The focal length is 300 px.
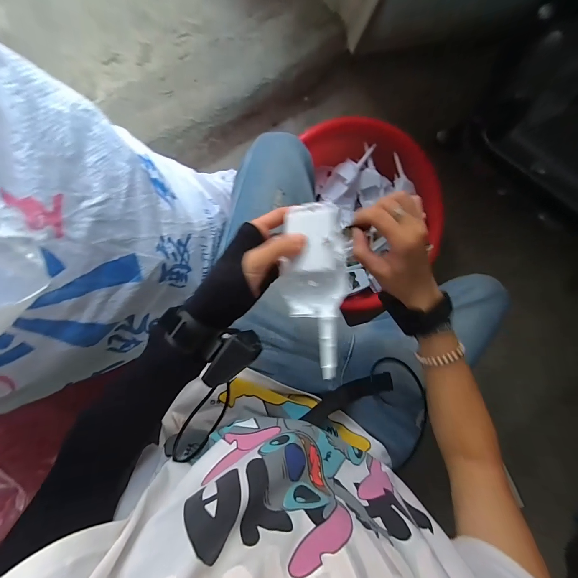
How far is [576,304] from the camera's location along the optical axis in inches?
46.18

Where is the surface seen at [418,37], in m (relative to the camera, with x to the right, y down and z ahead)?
(0.319, -0.615, 0.763)

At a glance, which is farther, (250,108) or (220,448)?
(250,108)

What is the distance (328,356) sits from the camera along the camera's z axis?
28.4 centimetres

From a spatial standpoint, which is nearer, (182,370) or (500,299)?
(182,370)

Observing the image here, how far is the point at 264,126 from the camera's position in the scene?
81.2cm

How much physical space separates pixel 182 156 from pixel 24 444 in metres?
0.66

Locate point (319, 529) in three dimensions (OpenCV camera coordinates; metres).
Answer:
(0.023, 0.184, 0.227)

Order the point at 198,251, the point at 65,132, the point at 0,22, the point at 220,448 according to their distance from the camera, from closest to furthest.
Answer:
the point at 65,132
the point at 220,448
the point at 198,251
the point at 0,22

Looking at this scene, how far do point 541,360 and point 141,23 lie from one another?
1816 mm

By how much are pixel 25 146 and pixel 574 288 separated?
1.59m

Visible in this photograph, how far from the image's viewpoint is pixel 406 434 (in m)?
0.46

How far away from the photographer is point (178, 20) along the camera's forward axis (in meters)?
0.80

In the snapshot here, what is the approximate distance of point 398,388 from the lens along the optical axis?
46.6cm

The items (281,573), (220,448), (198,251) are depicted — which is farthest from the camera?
(198,251)

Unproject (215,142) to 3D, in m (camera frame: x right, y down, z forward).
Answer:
(-0.184, -0.362, 0.770)

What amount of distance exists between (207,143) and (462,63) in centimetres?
67.3

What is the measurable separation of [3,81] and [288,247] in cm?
22.7

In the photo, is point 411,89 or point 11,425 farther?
point 411,89

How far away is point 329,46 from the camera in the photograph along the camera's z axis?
77.4 centimetres

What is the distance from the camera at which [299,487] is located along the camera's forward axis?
0.28 m

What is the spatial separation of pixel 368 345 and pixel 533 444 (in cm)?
131.4

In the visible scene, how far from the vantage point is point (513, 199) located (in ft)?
3.05
